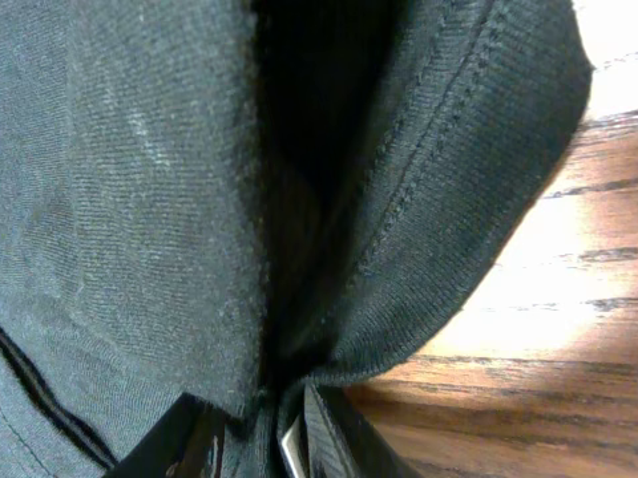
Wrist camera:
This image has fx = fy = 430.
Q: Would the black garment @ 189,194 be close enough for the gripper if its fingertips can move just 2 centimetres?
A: No.
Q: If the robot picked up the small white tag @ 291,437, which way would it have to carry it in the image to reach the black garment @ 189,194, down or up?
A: Up.
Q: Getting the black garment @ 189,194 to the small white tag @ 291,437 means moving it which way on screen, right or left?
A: Right.
